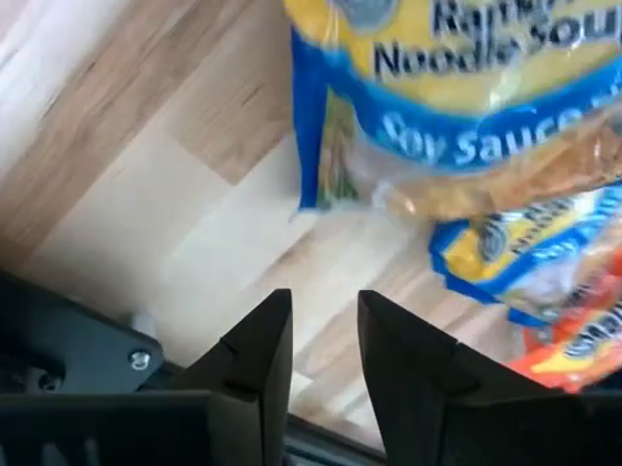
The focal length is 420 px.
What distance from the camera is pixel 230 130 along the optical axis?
0.168 meters

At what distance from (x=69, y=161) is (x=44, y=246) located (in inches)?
1.54

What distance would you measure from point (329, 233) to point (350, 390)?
5.27 inches

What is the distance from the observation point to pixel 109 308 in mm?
190

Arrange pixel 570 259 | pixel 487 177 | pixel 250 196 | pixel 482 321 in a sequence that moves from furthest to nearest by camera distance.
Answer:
pixel 482 321 > pixel 570 259 > pixel 250 196 > pixel 487 177

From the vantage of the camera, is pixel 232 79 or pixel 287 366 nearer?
pixel 287 366

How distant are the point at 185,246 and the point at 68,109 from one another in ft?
0.240

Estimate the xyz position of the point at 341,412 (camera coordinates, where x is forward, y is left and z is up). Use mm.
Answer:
(301, -21, -129)

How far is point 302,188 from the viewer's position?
0.179 meters

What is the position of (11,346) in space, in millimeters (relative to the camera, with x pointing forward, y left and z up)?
(154, 117, -44)

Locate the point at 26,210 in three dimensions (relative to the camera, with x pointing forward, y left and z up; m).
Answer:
(0.155, 0.110, 0.009)

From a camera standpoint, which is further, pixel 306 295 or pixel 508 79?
pixel 306 295

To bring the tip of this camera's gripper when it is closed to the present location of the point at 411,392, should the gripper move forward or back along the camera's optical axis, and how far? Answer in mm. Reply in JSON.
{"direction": "back", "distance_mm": 36}

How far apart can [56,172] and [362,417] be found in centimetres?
26.4

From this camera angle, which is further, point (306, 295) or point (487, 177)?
point (306, 295)

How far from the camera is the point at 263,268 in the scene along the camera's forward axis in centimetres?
21.0

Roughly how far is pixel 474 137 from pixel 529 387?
8.3 cm

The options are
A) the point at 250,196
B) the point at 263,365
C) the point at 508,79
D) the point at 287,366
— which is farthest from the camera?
the point at 250,196

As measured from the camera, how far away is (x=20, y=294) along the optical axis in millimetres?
147

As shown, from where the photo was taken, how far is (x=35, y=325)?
0.155m

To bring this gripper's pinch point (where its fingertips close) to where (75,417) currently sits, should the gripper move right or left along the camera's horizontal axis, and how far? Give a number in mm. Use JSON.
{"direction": "left", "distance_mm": 23}

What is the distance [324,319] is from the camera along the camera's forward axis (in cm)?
24.4

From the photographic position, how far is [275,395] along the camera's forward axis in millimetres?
72

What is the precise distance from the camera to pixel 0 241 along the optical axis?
156mm

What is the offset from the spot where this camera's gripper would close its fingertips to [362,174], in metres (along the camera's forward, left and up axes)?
(0.041, -0.014, 0.041)

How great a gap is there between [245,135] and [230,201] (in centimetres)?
3.0

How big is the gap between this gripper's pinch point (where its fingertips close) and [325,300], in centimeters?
12.9
